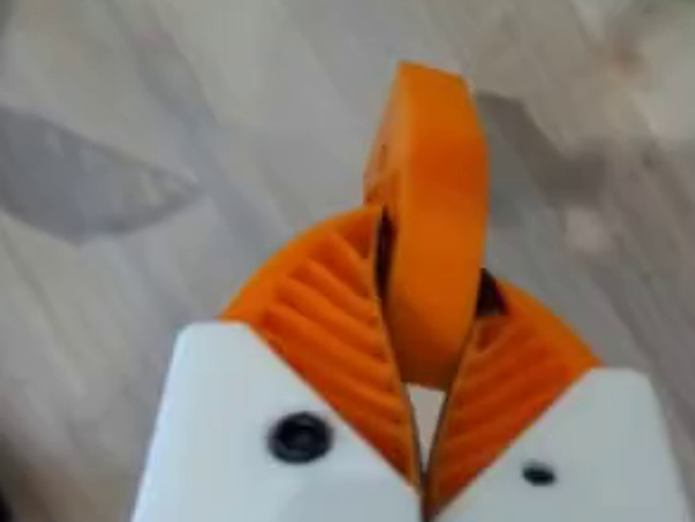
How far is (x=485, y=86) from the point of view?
316 millimetres

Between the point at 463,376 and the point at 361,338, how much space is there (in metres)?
0.022

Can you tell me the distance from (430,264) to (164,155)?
20.0cm

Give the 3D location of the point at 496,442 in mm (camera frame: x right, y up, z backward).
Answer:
(28, -33, -160)

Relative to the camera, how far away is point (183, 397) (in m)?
0.153

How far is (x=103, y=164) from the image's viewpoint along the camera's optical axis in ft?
1.188

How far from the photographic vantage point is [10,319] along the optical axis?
385 mm

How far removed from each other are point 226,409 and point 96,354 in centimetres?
24.1

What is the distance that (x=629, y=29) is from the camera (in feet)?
0.981

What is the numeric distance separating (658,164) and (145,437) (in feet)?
0.773

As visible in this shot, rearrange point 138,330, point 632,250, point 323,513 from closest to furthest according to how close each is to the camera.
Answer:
point 323,513 → point 632,250 → point 138,330

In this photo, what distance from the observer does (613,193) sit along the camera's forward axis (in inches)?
12.17

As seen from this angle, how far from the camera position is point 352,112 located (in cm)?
33.1

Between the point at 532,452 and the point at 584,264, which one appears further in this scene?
the point at 584,264

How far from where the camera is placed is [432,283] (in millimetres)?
182

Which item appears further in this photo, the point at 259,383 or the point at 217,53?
the point at 217,53

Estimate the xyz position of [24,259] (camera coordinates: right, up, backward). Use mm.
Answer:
(-136, 1, -379)

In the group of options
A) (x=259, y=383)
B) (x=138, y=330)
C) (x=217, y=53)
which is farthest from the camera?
(x=138, y=330)

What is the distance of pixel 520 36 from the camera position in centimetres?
31.0

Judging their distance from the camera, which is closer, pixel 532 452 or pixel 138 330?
pixel 532 452

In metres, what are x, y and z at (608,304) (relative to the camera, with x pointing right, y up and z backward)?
(0.096, -0.016, -0.316)

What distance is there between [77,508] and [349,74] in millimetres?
223

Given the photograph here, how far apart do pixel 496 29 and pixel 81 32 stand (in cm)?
16.8
